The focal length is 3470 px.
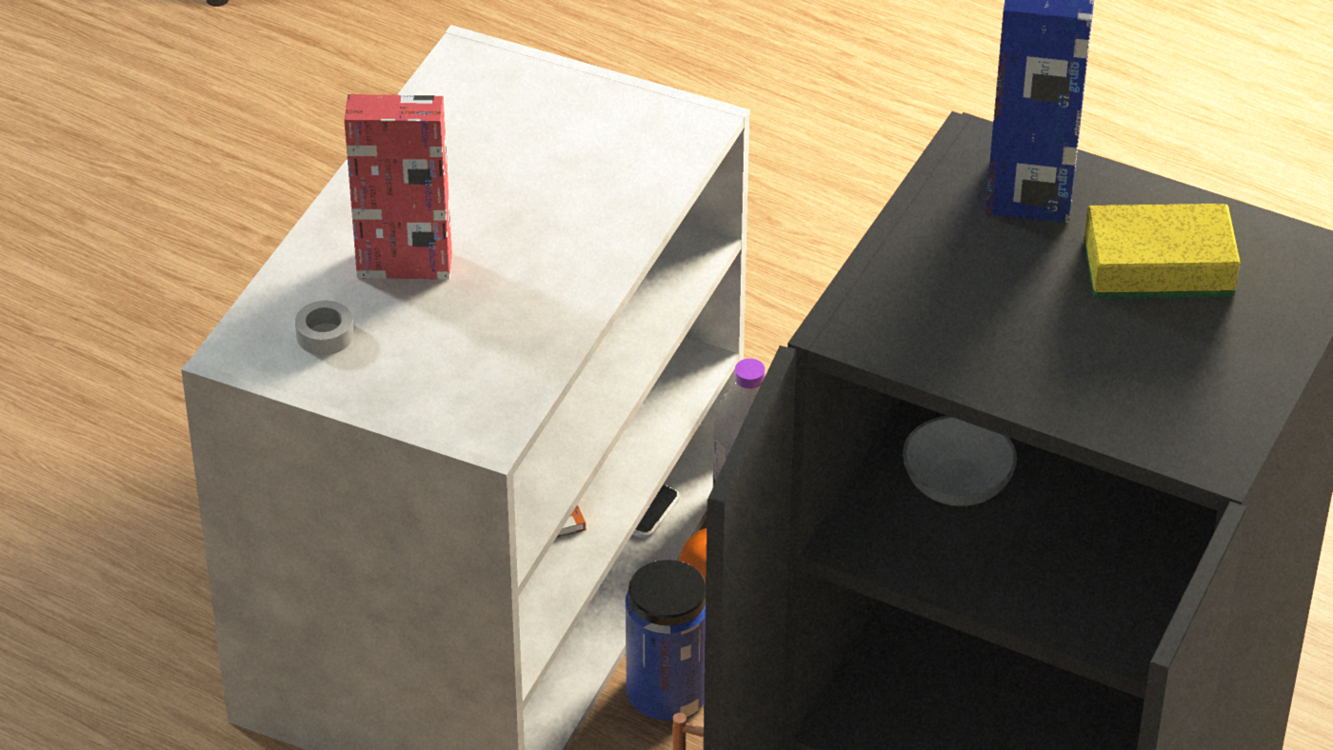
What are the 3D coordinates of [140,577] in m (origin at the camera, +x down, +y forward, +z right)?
(0.205, 3.509, -0.532)

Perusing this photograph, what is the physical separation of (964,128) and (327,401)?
0.601m

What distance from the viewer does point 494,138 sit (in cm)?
326.7

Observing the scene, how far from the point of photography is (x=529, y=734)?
3346 mm

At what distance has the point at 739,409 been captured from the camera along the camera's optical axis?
344.0 centimetres

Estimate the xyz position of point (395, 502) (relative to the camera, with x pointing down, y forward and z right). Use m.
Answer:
(0.111, 3.037, -0.237)

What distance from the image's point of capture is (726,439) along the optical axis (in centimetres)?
345.8

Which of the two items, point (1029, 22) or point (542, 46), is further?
point (542, 46)

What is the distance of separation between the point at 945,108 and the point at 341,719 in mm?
1173

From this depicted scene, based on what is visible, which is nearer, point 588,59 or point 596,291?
point 596,291

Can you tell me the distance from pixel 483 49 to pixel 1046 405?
2.990 ft

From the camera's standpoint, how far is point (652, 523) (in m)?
3.536

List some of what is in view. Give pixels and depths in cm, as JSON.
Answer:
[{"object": "sponge", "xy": [1161, 251], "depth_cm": 273.2}, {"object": "box", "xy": [399, 186], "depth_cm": 304.8}]

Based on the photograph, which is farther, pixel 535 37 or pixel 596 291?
pixel 535 37

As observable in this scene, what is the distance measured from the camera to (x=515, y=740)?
10.478 ft

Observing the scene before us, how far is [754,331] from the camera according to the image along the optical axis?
3771 millimetres

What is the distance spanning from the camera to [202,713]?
11.091ft

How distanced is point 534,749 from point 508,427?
18.31 inches
